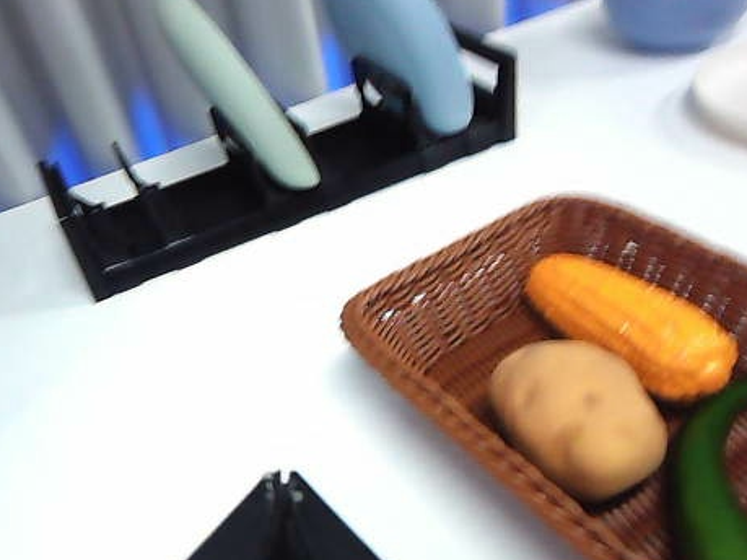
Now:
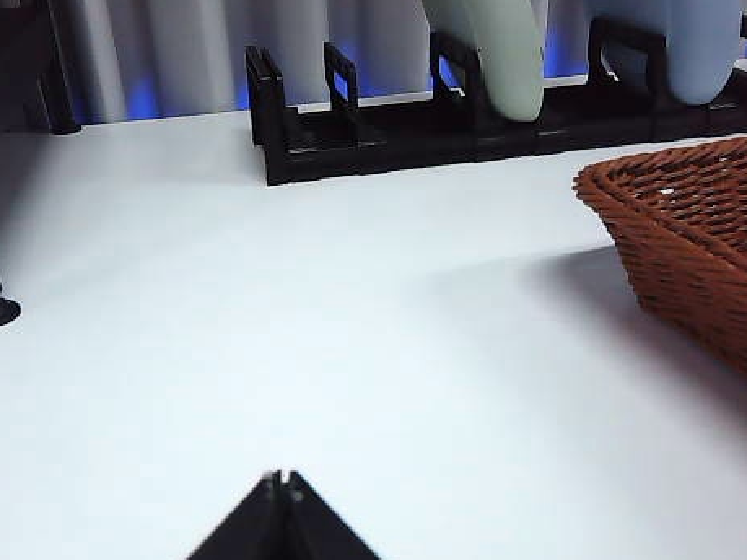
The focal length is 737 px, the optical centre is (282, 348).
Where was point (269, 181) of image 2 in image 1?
[95, 297]
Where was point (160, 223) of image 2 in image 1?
[3, 377]
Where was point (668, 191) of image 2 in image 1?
[419, 297]
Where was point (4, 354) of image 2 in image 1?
out of view
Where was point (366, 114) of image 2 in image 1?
[172, 196]
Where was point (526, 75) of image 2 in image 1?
[293, 154]
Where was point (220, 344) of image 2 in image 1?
[83, 524]
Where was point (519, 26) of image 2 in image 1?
[280, 123]
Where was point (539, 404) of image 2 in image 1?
hidden
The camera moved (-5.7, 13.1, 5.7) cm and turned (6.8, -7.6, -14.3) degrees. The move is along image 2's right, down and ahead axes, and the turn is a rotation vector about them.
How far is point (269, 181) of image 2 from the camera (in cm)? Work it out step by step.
Same point in image 1: (95, 297)
Lens distortion: small
Without the rotation = (95, 297) rotated by (-6.8, 7.6, 14.3) degrees = (203, 353)
Parallax in y = 353 − 181 = 172 px
Pixels from centre = 353 − 348 = 5 px
Depth = (focal length × move down − pixels from centre × move ahead) / parallax = (737 × 13.1 − 5 × 5.7) / 172 = (9654.7 − 28.5) / 172 = 9626.2 / 172 = 56.0 cm
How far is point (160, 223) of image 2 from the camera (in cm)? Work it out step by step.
Same point in image 1: (3, 377)
Lens distortion: small
Without the rotation = (3, 377) rotated by (-6.8, 7.6, 14.3) degrees = (99, 406)
Parallax in y = 406 − 223 = 183 px
Pixels from centre = 406 − 348 = 58 px
Depth = (focal length × move down − pixels from centre × move ahead) / parallax = (737 × 13.1 − 58 × 5.7) / 183 = (9654.7 − 330.6) / 183 = 9324.1 / 183 = 51.0 cm
